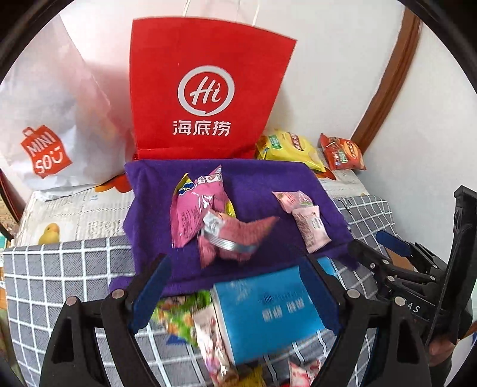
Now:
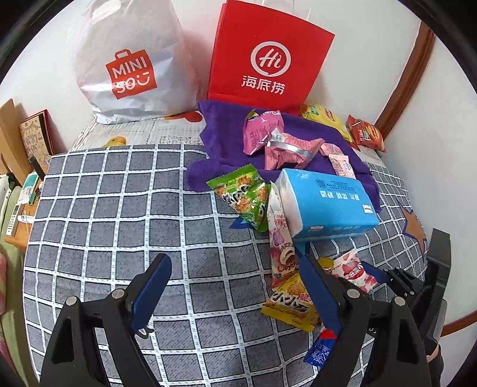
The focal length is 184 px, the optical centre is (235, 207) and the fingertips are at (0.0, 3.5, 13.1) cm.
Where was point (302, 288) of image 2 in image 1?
out of view
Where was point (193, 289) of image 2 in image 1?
out of view
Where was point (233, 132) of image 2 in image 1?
[161, 214]
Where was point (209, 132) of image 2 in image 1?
[130, 224]
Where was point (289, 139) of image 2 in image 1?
[226, 229]
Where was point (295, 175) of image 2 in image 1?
[229, 299]
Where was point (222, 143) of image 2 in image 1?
[146, 237]
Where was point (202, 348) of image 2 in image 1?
out of view
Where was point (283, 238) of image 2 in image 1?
[218, 363]
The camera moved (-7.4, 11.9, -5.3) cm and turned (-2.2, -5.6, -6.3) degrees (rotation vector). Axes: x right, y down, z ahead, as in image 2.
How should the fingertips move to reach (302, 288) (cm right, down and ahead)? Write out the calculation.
Same point in image 1: out of view, so can't triangulate
Depth ≈ 16.1 cm
Right of the camera ≈ 6.7 cm
Down from the camera ≈ 8.1 cm
Offset = (right, down, depth) − fingertips = (6.7, 8.1, 16.1) − (0.0, 3.5, 13.1) = (6.7, 4.6, 3.0) cm
Would the fingertips close on that exact spot? no
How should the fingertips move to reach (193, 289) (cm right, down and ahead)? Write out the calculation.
Same point in image 1: out of view, so can't triangulate
Depth ≈ 17.3 cm
Right of the camera ≈ -4.4 cm
Down from the camera ≈ 8.5 cm
Offset = (right, down, depth) − fingertips = (-4.4, 8.5, 17.3) − (0.0, 3.5, 13.1) = (-4.4, 5.0, 4.2) cm
Would the fingertips close on that exact spot? no
